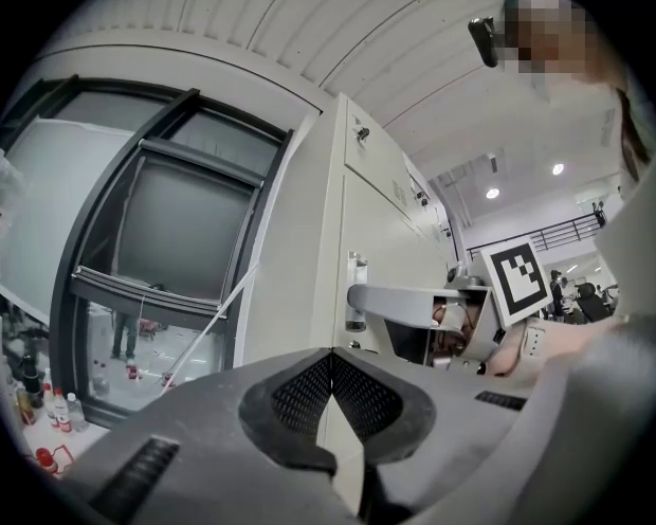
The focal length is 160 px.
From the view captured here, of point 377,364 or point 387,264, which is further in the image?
point 387,264

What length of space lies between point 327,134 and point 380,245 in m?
0.29

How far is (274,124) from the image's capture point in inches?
44.24

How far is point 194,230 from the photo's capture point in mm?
712

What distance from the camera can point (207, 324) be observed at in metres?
0.61

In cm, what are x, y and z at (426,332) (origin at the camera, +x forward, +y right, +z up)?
(15.9, 11.5, -8.2)

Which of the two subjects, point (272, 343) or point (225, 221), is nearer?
point (272, 343)

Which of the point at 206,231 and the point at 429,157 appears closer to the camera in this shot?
the point at 206,231

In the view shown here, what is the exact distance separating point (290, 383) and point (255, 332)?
355 millimetres

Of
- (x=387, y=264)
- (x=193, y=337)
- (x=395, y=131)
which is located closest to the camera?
(x=387, y=264)

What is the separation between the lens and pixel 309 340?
0.16 meters

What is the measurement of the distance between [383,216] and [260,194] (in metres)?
0.84

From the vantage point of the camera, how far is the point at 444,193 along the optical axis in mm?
4086

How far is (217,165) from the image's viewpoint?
2.473 feet

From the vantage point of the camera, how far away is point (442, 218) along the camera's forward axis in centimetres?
77.9

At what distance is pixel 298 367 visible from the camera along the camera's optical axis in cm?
7.5

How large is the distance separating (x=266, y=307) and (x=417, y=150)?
2.13 meters

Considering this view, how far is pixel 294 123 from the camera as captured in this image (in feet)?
3.67

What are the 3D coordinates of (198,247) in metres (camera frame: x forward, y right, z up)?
(0.712, -0.684, 0.084)

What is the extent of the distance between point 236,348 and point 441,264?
925mm

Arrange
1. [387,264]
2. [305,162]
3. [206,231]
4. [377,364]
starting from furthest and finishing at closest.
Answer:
[206,231]
[305,162]
[387,264]
[377,364]

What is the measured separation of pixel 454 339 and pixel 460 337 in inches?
0.51

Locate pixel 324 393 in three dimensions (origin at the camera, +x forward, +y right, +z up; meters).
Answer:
(0.086, -0.003, -0.085)
